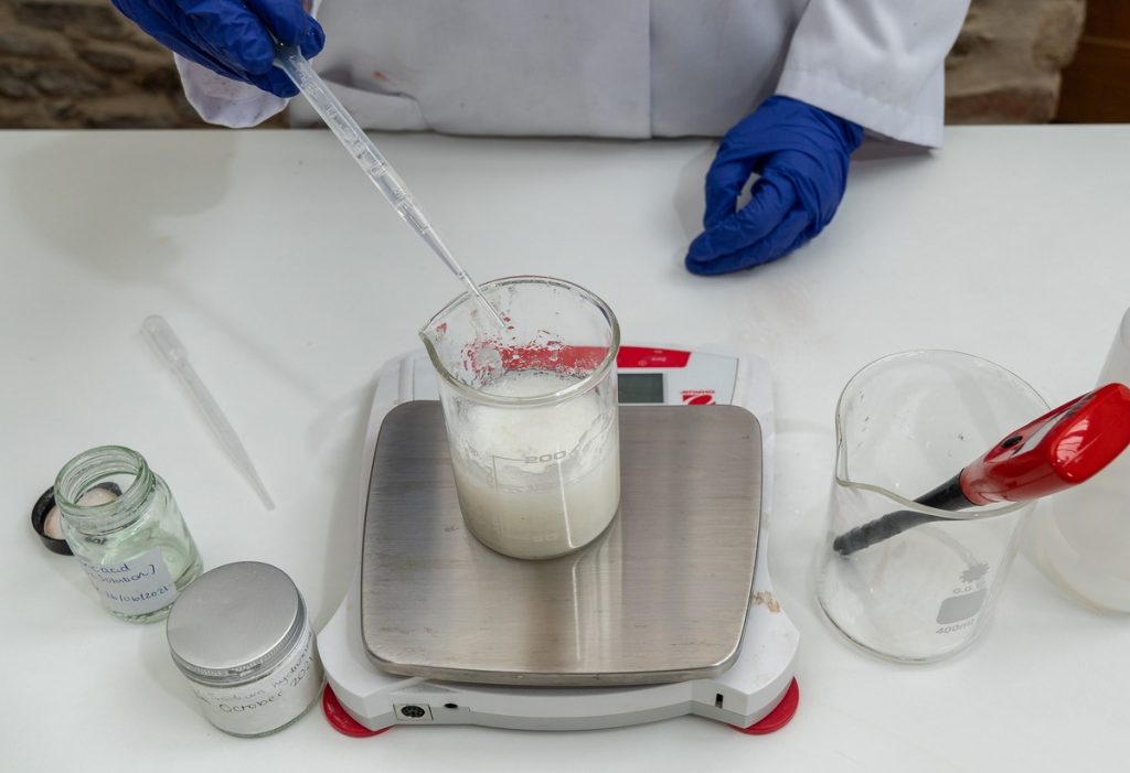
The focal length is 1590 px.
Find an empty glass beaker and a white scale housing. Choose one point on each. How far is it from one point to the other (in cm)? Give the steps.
Empty glass beaker: pixel (898, 470), depth ~ 68.5 cm
White scale housing: pixel (582, 706), depth ~ 63.4 cm
Difference in the image plane ~ 16.5 cm
Depth difference = 68.5 - 63.4 = 5.1 cm
Distance = sqrt(difference in the image plane**2 + depth difference**2) = sqrt(16.5**2 + 5.1**2) = 17.3 cm
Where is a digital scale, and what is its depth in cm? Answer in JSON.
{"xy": [578, 604], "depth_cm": 64.0}
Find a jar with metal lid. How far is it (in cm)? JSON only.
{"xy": [246, 646], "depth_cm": 62.3}
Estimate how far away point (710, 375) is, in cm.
74.8
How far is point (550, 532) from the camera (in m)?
0.638
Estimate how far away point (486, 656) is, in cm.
62.4
